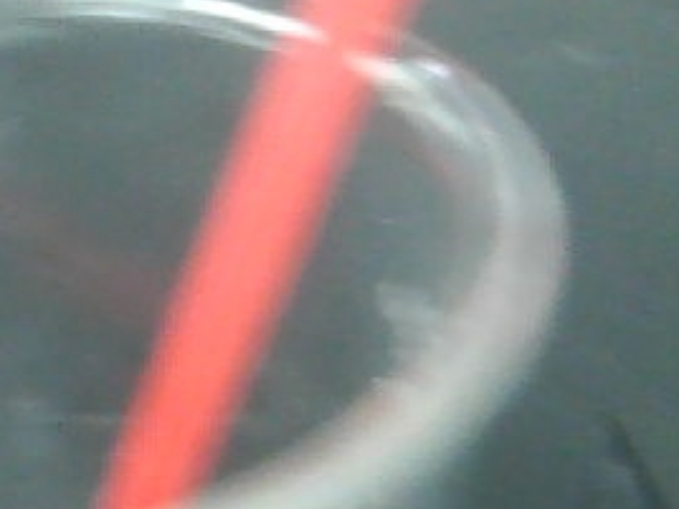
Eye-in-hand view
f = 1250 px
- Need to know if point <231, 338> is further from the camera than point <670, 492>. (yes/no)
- yes
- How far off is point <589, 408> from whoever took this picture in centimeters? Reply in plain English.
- Point <589, 408> lies at roughly 16.0 cm from the camera.
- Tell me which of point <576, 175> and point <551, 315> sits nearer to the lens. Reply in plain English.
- Out of point <576, 175> and point <551, 315>, closest to the camera is point <551, 315>.
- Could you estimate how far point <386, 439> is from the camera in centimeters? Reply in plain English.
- The camera is separated from point <386, 439> by 14.1 cm.
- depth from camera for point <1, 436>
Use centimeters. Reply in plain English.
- In camera coordinates, point <1, 436> has a depth of 14.4 cm.
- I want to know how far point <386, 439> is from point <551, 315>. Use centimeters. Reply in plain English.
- As the crow flies, point <386, 439> to point <551, 315> is 4.1 cm.
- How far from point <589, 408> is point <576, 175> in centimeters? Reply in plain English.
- A straight line from point <576, 175> to point <589, 408> would be 5.2 cm long.
